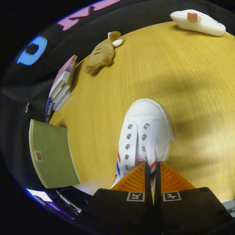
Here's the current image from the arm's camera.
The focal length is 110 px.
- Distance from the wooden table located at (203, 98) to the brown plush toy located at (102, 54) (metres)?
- About 0.360 m.
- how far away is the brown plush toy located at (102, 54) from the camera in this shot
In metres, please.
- Around 0.325 m.
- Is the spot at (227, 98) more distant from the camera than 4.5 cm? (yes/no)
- yes
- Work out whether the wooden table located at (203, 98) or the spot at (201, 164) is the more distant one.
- My answer is the wooden table located at (203, 98).
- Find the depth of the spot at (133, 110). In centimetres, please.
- Maybe 17.9 cm.
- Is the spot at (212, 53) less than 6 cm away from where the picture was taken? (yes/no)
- no
